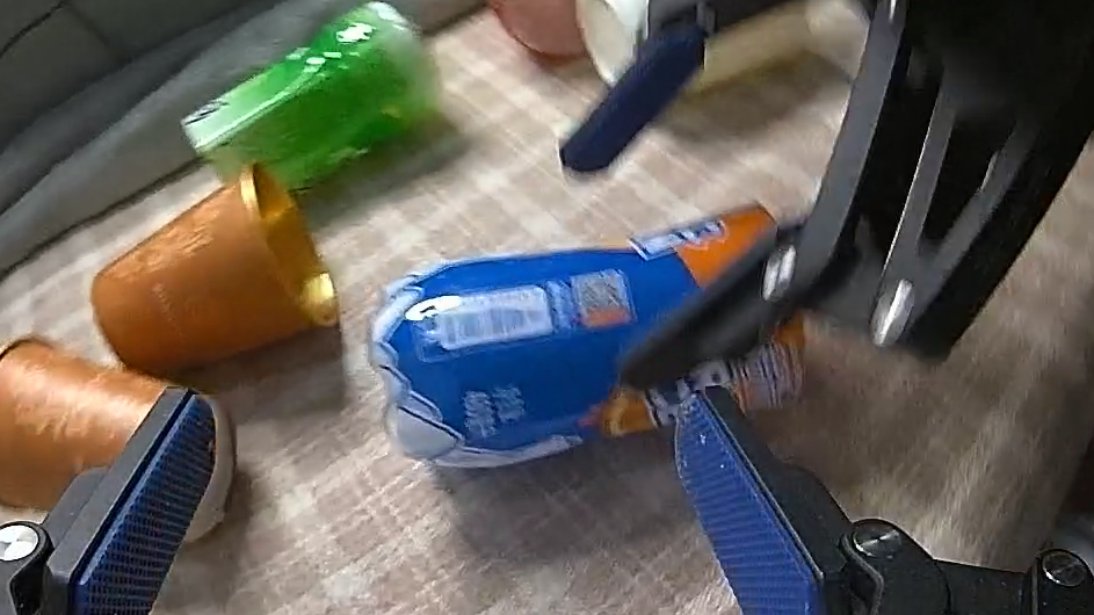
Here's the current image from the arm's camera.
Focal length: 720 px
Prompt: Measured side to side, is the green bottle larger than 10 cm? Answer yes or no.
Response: no

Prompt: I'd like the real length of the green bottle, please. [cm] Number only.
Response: 11.1

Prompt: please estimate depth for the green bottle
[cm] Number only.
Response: 32.6

